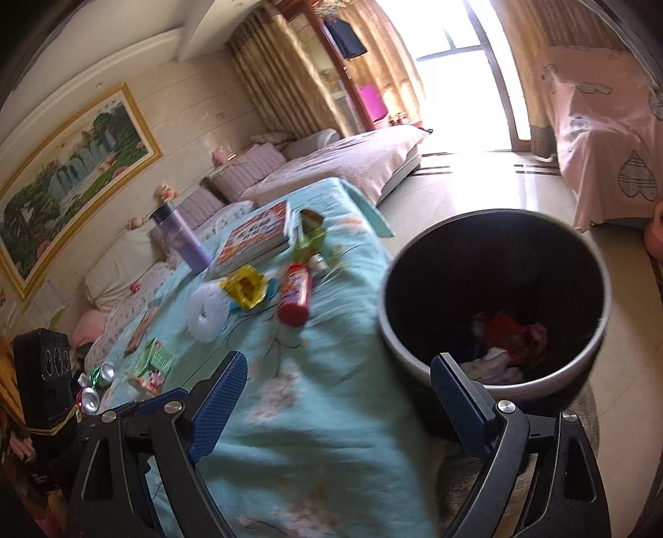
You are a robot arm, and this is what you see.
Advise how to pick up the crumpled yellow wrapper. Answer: Pinch it lightly between the fingertips, since it is thin and crumples easily.
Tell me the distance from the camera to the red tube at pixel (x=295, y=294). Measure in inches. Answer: 10 in or so.
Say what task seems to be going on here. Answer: Rubbish seems to be getting cleared off the bed and into a bin.
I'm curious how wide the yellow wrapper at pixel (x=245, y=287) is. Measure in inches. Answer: Something like 2 in.
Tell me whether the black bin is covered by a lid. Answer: No, its top is open.
